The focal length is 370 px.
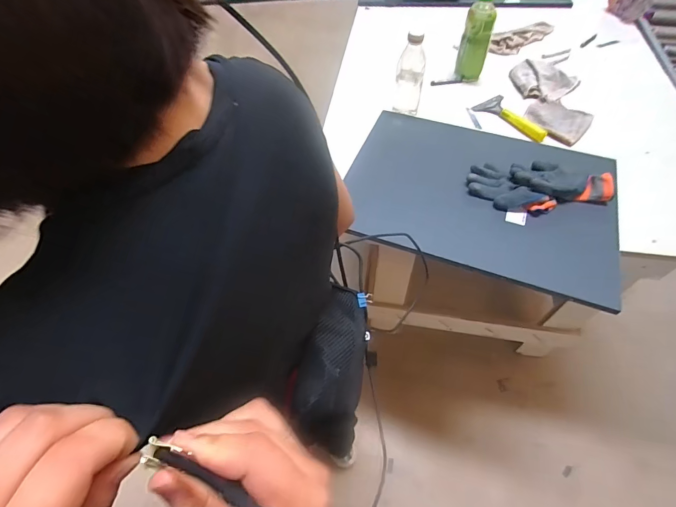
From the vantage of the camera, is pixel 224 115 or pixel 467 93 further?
pixel 467 93

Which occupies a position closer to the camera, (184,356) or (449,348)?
(184,356)

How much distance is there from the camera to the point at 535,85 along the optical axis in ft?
3.65

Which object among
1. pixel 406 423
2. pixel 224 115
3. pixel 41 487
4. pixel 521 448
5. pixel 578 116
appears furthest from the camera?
pixel 406 423

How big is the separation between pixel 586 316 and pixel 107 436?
142.8cm

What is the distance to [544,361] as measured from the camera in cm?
130.8

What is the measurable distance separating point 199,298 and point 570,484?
1439 mm

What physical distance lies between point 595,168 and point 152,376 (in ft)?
3.44

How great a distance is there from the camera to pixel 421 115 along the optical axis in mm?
1083

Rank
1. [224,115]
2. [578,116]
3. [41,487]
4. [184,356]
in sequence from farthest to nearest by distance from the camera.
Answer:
[578,116] → [224,115] → [184,356] → [41,487]

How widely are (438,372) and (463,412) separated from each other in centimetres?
16.3

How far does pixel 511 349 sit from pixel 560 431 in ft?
0.97

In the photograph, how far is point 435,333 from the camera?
145.1 cm

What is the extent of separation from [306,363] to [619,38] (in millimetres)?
1641

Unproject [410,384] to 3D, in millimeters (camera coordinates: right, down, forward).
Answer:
(281, 512, 1433)

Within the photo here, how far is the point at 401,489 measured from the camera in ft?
3.96

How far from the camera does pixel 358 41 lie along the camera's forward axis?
53.34 inches

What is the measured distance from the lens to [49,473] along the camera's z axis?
0.459 feet

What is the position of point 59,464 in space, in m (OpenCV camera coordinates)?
(-0.108, 0.082, 0.143)

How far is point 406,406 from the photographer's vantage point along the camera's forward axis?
140.6cm

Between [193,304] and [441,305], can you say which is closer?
[193,304]

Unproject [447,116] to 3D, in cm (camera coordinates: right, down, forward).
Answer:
(31.8, -40.1, 107.4)

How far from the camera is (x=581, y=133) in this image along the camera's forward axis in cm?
100.0
